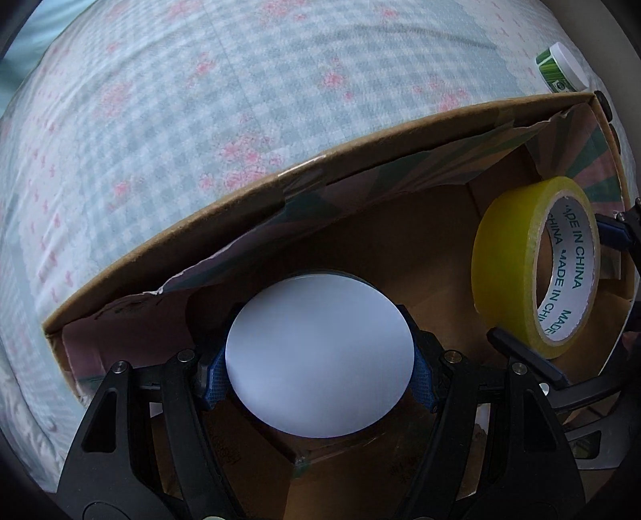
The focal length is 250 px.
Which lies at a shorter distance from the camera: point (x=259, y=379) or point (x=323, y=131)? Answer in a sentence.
It looks like point (x=259, y=379) is nearer.
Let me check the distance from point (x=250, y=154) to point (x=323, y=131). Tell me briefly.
Close to 48 millimetres.
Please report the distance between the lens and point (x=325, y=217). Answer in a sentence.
It's 99 millimetres away.
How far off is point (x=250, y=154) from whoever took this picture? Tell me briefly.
Approximately 142 millimetres.
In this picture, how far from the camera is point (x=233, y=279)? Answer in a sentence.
It's about 137 millimetres away.
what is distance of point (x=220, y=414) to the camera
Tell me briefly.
Roughly 117 millimetres.
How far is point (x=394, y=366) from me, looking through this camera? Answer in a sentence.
Point (x=394, y=366) sits about 77 millimetres away.
